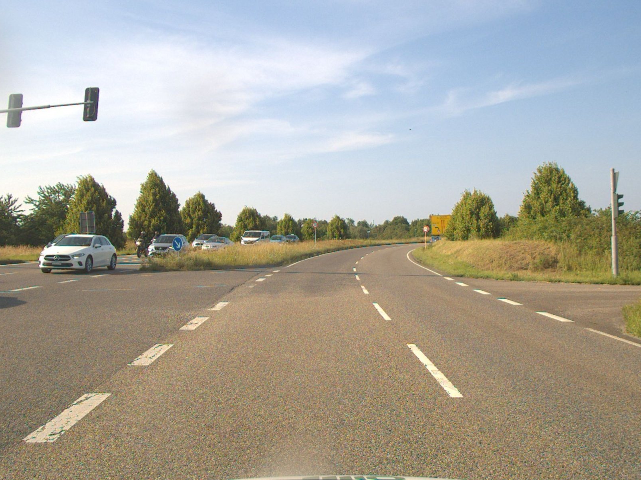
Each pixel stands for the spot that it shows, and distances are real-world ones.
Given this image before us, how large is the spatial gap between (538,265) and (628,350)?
69.7 ft

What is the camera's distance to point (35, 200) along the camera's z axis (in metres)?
78.8

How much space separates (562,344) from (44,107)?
81.3ft

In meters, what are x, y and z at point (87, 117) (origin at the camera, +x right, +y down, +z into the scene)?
(-10.00, -5.02, 27.66)

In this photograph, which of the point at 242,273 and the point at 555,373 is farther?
the point at 242,273

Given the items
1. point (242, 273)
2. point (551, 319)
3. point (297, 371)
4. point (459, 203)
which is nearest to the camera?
point (297, 371)

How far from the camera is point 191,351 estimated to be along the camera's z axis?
28.4 feet

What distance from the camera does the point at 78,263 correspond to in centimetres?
2465

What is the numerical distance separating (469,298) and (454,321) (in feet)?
16.5

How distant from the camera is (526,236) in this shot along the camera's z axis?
34.6 meters

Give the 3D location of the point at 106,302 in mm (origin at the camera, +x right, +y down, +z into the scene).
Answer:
(-4892, 1357, 14791)

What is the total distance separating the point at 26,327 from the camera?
10604 mm

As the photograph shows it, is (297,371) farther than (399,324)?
No

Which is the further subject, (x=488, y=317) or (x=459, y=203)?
(x=459, y=203)

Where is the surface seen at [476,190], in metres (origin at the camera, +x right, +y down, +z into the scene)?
(14.93, -4.56, 62.14)

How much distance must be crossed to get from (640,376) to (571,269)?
2235cm

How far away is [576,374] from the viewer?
7.51 m

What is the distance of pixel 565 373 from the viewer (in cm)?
759

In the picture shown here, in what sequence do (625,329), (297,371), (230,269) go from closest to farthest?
(297,371) < (625,329) < (230,269)

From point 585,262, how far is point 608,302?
13.0 metres

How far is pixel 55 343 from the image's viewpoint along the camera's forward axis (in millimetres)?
9159

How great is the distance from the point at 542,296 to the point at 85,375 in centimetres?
1412

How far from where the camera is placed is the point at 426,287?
20552mm
